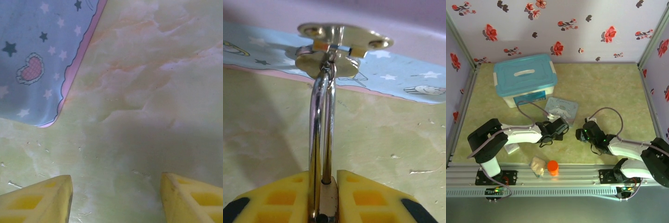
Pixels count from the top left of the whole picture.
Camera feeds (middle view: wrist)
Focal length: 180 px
What's the distance from my viewpoint to the surface at 441,160? Answer in millimetres. Number only. 122
Depth estimate for the surface at 346,184, please. Answer in millimetres. Number only. 74
How far is the surface at 300,181 to the surface at 280,178? Answer in millimetres. Number only. 29
